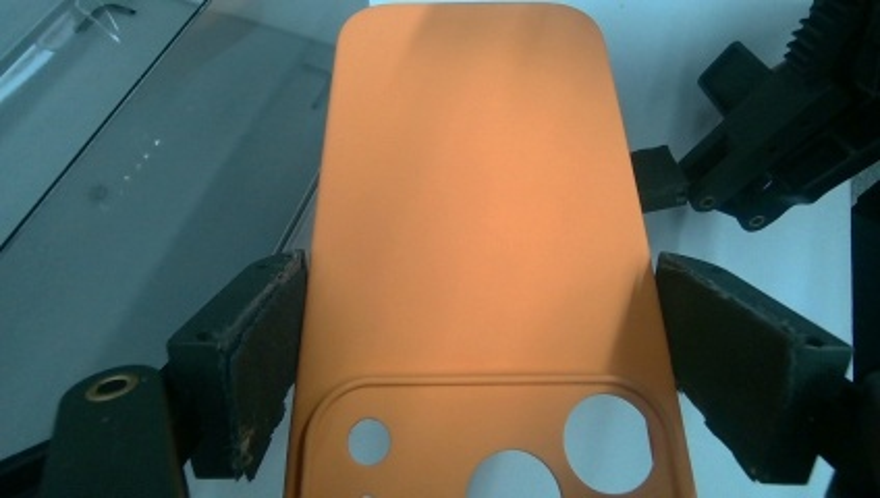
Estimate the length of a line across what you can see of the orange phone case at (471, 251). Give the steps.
True size ≈ 6.6 cm
Edges: (312, 251), (648, 251)
Size in the image = 648 - 312 = 336 px
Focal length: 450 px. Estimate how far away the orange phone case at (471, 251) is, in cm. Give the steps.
Distance = focal length * true size / size in the image = 450 * 6.6 / 336 = 8.8 cm
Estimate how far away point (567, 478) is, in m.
0.07
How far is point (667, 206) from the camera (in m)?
0.15
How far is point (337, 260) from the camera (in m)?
0.09
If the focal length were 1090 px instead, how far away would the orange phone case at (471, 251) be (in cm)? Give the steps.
Distance = focal length * true size / size in the image = 1090 * 6.6 / 336 = 21.4 cm
